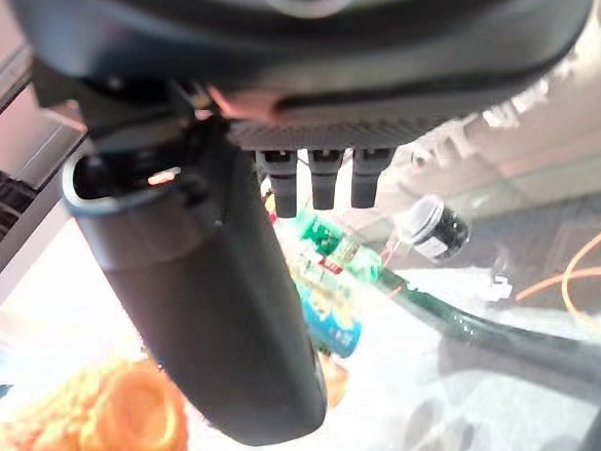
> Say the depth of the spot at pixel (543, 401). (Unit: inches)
about 9.0 in
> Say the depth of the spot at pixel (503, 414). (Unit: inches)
about 9.7 in
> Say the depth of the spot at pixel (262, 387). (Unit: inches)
about 3.4 in
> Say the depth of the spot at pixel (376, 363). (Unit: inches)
about 16.8 in
